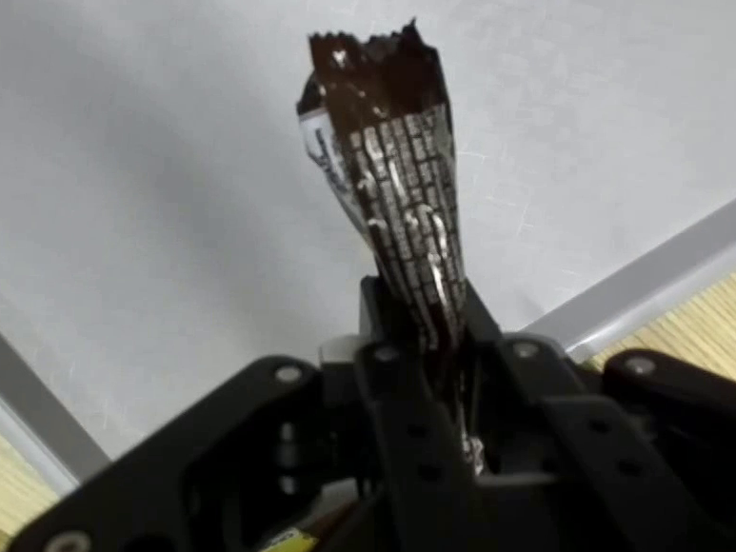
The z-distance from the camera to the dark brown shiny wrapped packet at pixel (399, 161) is 138 mm.
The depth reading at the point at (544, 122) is 287 mm.
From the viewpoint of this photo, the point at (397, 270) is 143 mm away.
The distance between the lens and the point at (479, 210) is 294 mm.
